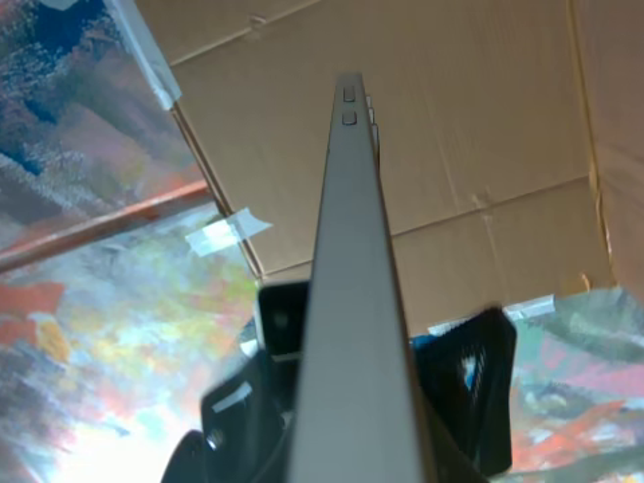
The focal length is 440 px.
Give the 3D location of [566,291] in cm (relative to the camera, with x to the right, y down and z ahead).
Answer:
(44.1, 9.0, 75.4)

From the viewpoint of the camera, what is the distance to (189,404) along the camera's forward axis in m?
0.956

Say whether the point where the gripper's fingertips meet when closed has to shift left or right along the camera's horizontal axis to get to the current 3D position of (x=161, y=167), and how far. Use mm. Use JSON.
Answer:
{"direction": "left", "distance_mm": 274}

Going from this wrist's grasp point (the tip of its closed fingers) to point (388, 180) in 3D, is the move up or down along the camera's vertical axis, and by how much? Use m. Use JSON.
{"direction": "up", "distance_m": 0.135}

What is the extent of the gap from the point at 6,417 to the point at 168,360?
46.7 cm

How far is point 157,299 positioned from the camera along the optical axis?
33.92 inches

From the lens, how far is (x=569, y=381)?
834 mm

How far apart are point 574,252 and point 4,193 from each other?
39.74 inches

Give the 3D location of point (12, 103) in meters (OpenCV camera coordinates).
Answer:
(-0.502, -0.224, 0.732)

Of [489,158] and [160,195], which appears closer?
[489,158]

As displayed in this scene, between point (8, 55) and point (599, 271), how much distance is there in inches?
40.53

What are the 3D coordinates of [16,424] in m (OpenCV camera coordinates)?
(-0.713, 0.429, 1.057)

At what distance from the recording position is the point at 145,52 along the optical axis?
669 mm

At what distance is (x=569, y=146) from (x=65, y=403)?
1.147 metres

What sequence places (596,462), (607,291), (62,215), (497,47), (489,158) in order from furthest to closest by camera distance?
(596,462) → (62,215) → (607,291) → (489,158) → (497,47)

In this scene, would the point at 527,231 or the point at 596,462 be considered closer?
the point at 527,231

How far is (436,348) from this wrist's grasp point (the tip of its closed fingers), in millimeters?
118

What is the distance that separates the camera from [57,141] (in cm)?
75.0

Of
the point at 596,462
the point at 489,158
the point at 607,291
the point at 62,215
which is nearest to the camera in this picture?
the point at 489,158

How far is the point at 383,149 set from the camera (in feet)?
2.278

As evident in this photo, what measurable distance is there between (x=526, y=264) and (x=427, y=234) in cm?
18.6

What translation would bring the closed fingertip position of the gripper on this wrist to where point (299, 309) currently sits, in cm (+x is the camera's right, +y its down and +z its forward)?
(-1.7, 0.3, 14.9)

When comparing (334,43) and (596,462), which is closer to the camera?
(334,43)

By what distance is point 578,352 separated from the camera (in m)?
0.803

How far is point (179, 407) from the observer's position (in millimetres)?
967

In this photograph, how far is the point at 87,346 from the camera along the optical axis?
93.2 cm

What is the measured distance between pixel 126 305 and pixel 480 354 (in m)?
0.838
